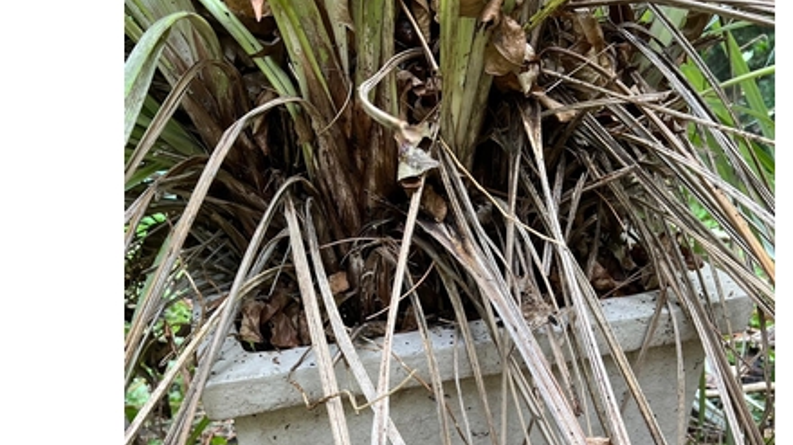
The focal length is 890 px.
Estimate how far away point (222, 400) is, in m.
0.594
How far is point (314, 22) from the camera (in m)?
0.552
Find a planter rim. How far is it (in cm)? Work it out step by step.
Pixel: (447, 348)
Endpoints: (204, 391), (745, 299)
Span in the image = √((745 − 204)² + (391 − 299)²) = 549 px
Actual span ≈ 37.4 cm
Distance = focal length × actual span ÷ span in the image = 890 × 37.4 ÷ 549 = 60.6 cm
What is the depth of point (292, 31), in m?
0.550
